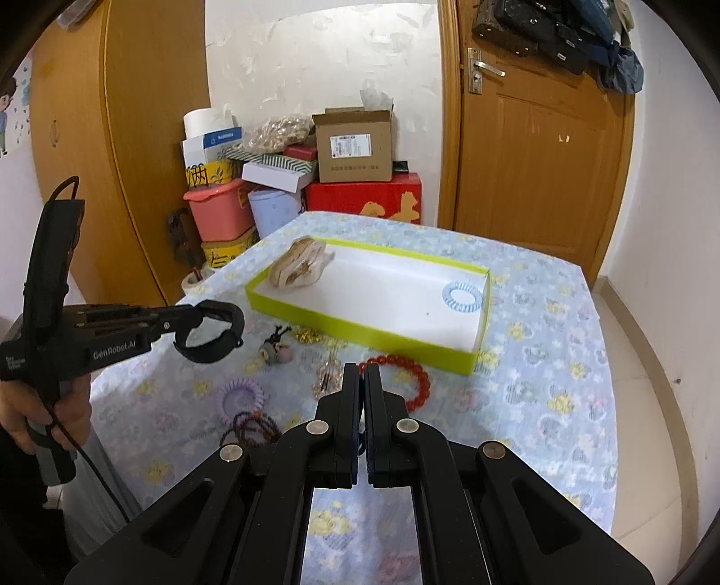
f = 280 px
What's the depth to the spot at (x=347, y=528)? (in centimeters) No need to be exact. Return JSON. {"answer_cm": 15}
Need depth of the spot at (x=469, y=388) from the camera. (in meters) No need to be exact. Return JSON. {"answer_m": 0.24}
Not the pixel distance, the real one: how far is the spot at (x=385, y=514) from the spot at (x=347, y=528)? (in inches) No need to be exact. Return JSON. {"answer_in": 1}
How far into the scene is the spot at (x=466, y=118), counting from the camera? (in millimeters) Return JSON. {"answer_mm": 757}
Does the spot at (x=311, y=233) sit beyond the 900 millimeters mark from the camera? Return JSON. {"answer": false}
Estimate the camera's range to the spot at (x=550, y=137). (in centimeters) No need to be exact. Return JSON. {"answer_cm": 72}
